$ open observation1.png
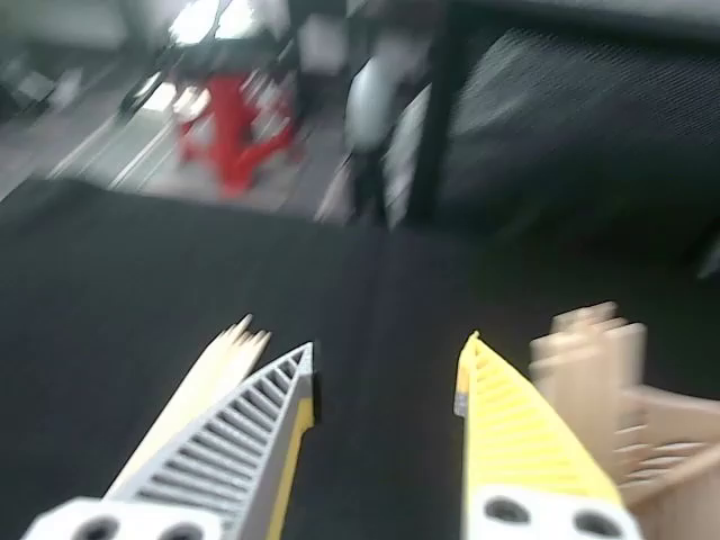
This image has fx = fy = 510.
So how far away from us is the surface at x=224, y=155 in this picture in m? 1.52 m
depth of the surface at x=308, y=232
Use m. 0.49 m
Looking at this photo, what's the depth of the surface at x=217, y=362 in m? 0.39 m
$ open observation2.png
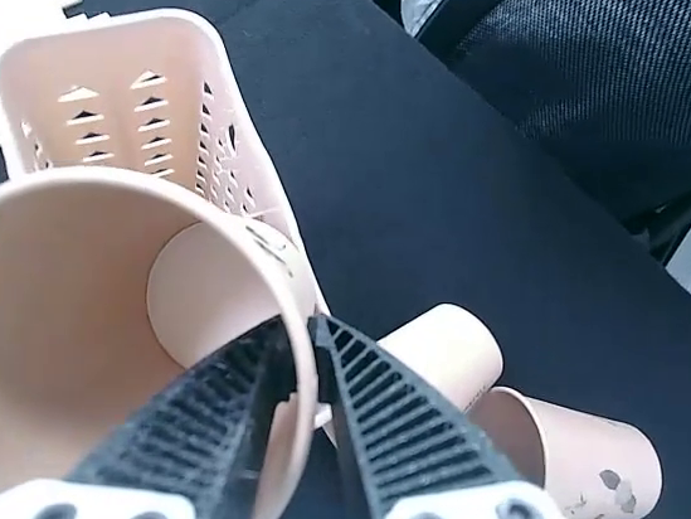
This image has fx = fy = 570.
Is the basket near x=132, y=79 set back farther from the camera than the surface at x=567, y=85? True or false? false
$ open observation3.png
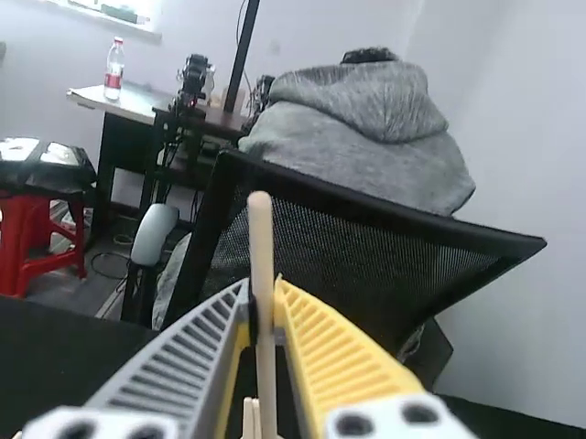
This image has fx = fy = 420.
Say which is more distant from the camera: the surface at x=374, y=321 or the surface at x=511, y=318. the surface at x=511, y=318
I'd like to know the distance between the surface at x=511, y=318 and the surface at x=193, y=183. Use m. 0.89 m
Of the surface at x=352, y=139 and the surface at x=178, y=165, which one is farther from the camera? the surface at x=178, y=165
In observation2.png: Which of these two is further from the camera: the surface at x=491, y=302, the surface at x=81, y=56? the surface at x=491, y=302
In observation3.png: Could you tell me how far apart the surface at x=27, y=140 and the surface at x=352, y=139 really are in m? 1.14 m
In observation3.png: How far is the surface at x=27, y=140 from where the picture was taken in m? 1.32 m
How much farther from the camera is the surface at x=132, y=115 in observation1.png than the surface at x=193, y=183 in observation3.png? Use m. 0.65 m
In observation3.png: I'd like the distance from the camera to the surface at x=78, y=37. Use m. 1.62 m
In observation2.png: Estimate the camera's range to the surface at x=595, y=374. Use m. 0.37 m
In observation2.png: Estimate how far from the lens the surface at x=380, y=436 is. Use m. 0.09 m
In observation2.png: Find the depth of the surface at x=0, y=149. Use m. 0.33 m
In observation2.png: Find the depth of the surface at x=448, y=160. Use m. 0.39 m
